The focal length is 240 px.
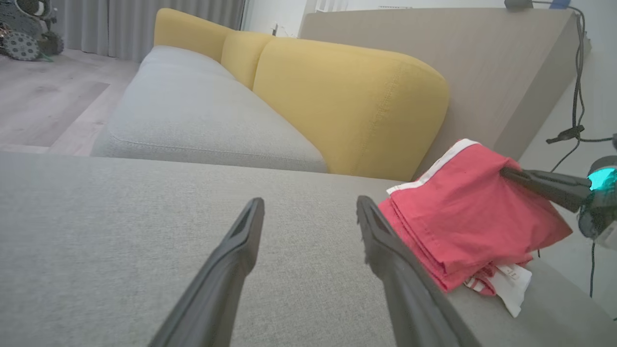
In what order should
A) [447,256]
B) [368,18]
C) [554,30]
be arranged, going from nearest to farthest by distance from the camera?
[447,256]
[554,30]
[368,18]

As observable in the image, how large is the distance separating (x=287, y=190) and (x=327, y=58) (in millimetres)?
686

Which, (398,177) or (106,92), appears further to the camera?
(106,92)

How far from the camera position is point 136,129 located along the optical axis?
0.474 metres

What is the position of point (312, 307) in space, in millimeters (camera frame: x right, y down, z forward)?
(3, 104, 198)

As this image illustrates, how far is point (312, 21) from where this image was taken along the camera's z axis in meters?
1.561

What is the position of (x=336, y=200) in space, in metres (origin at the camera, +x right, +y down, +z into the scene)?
(0.045, 0.027, 0.378)

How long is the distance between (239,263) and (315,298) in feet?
0.504

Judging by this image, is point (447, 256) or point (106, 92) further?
point (106, 92)

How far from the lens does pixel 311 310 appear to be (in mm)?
195

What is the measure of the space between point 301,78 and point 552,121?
88.6 centimetres

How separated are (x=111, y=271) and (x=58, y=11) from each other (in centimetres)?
373.7

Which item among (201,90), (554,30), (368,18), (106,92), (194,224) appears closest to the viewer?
(194,224)

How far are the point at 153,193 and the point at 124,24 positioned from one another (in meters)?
3.522

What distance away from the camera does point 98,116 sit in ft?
4.060

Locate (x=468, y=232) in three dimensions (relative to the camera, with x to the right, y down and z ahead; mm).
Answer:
(192, 58, 278)

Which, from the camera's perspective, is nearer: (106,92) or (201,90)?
(201,90)

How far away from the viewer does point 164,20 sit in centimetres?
213.0

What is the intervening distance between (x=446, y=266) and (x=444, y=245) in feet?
0.084

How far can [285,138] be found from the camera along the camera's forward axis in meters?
0.688

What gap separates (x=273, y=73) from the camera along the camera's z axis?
1.231 metres

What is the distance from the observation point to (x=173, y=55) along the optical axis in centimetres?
160.4

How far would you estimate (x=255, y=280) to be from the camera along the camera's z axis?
0.203m
